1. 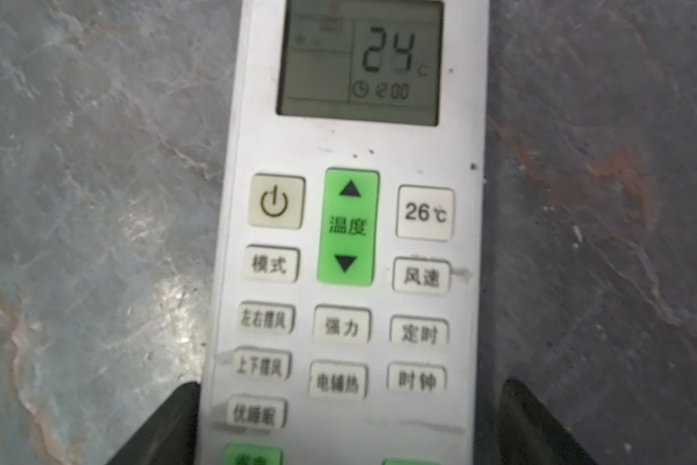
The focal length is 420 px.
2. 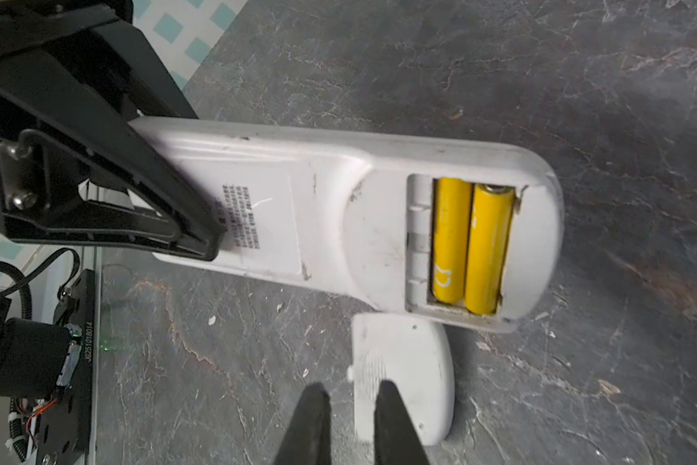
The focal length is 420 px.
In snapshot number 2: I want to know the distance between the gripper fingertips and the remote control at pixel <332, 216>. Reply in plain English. The remote control at pixel <332, 216> sits 2.0 inches from the gripper's fingertips.
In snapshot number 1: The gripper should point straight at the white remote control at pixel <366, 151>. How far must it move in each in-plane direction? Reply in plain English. The end effector points straight at the white remote control at pixel <366, 151> after shifting 0.2 inches right and 2.1 inches up.
